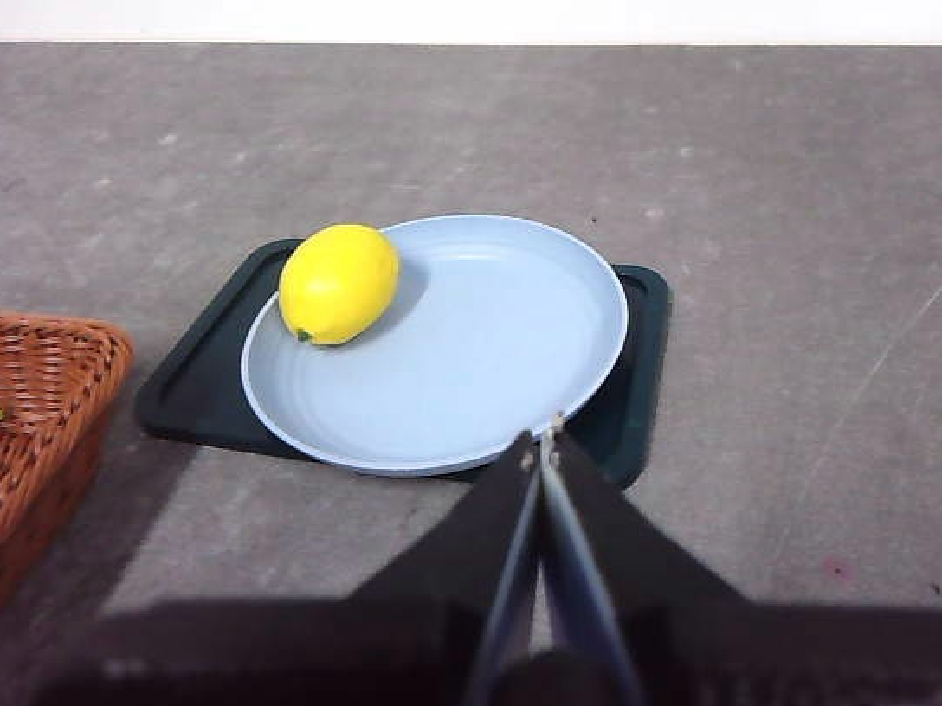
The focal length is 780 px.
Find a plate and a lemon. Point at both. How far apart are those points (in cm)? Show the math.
Plate: pixel (499, 336), depth ≈ 42.7 cm
Lemon: pixel (338, 284), depth ≈ 40.3 cm
Offset in the image plane ≈ 8.6 cm
Depth offset = 42.7 − 40.3 = 2.4 cm
Total distance = √(offset in the image plane² + depth offset²) = √(8.6² + 2.4²) = 8.9 cm
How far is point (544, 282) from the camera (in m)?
0.452
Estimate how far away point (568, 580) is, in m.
0.098
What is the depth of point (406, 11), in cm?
75.8
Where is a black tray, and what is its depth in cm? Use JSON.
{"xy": [191, 398], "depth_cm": 41.4}
